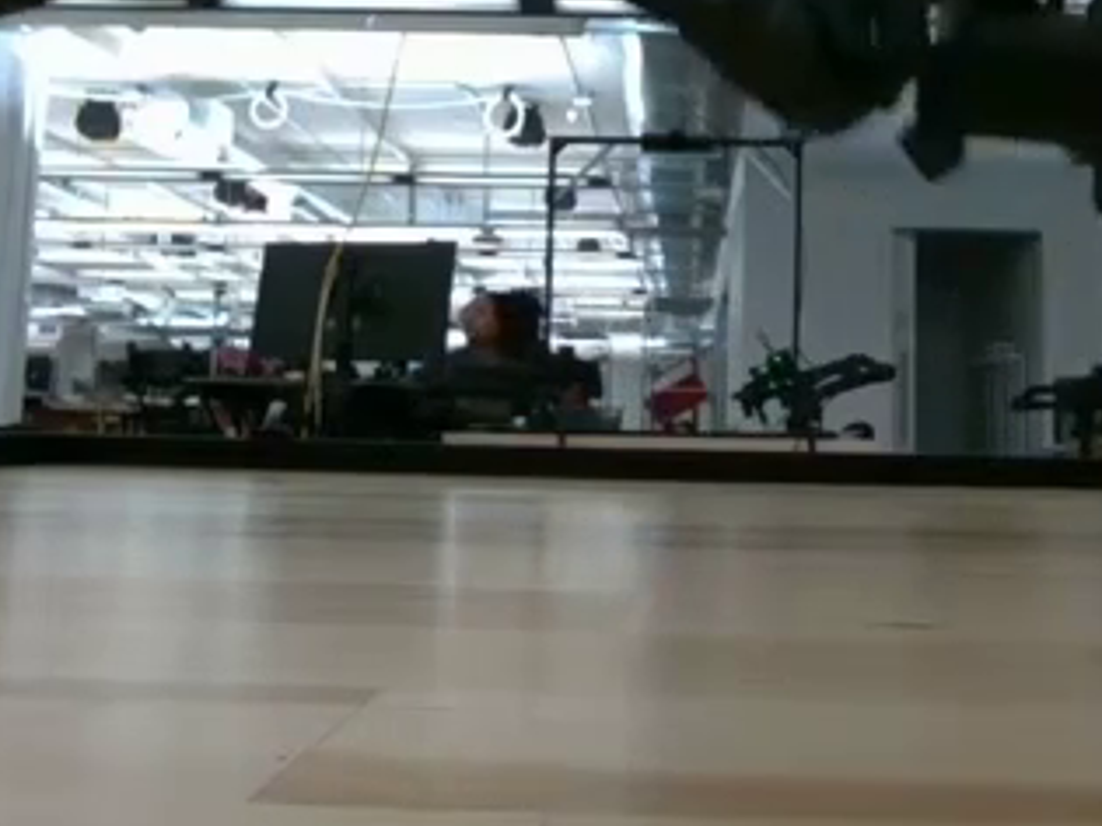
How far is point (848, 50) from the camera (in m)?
0.423
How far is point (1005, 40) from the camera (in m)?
0.445
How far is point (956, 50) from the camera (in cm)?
45.1
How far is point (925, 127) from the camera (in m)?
0.455
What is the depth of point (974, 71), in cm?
44.5
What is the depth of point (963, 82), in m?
0.447
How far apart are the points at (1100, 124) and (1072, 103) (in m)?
0.017
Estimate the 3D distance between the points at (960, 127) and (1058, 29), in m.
0.054
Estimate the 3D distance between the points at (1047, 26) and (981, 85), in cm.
3.6
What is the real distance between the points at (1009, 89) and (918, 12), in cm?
5.1
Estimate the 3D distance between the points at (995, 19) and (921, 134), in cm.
5.2
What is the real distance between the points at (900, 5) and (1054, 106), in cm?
7.8
